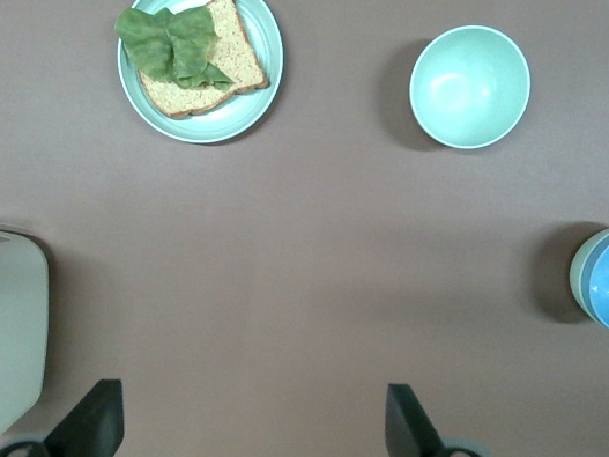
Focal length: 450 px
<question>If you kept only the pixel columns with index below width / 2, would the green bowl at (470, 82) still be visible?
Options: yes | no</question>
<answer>no</answer>
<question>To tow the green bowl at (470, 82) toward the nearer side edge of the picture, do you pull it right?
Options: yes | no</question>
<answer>yes</answer>
